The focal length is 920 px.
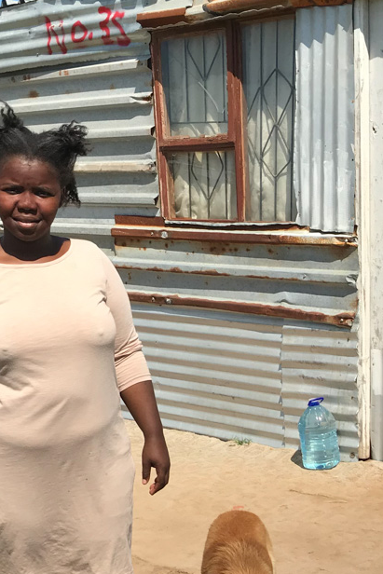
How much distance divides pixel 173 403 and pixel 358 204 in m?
2.38

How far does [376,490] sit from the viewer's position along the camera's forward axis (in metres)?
5.71

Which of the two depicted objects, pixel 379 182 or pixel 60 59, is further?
pixel 60 59

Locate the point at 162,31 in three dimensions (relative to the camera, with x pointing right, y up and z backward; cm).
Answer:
(-22, 194, -704)

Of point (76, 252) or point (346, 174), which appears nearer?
point (76, 252)

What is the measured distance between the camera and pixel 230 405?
701 centimetres

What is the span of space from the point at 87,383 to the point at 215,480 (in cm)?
332

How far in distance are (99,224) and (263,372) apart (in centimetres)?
203

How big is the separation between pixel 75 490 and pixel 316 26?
4.05m

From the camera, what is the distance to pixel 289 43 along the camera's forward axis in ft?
20.9

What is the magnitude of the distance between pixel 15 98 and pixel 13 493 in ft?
19.4

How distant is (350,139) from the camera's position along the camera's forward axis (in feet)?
19.7

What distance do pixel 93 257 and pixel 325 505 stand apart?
298 cm

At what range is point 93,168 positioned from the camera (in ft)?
25.2

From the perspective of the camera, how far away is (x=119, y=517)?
3.17 meters

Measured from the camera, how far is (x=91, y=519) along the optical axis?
10.2 ft

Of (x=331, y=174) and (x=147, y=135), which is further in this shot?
(x=147, y=135)

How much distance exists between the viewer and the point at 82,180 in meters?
7.91

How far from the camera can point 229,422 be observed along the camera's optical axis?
702 centimetres

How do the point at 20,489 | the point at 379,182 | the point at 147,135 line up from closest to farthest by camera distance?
1. the point at 20,489
2. the point at 379,182
3. the point at 147,135

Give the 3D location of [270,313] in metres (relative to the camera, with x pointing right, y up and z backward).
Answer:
(0.57, -0.19, -6.60)

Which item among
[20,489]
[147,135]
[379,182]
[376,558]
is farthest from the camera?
[147,135]

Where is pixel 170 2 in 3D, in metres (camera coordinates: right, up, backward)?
(-0.16, 2.12, -6.91)
